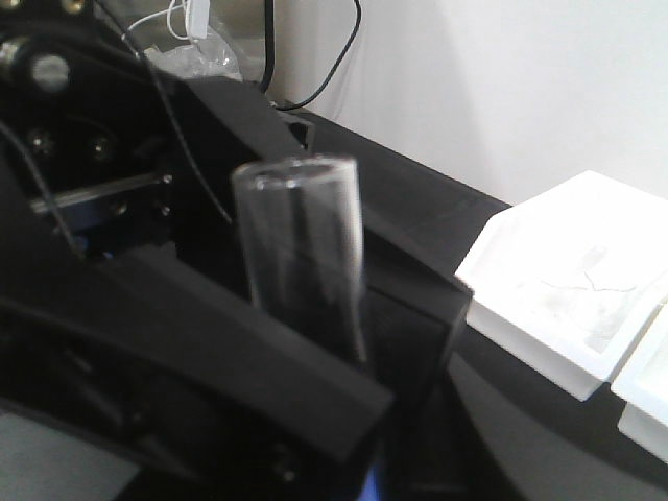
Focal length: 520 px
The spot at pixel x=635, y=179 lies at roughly 62 cm from the camera.
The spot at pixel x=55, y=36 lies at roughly 10 cm from the camera.
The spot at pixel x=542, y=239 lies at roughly 56 cm from the camera.
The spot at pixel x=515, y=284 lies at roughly 55 cm from the camera.
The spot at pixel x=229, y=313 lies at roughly 7 cm from the camera.
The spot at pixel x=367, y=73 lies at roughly 91 cm from the camera.
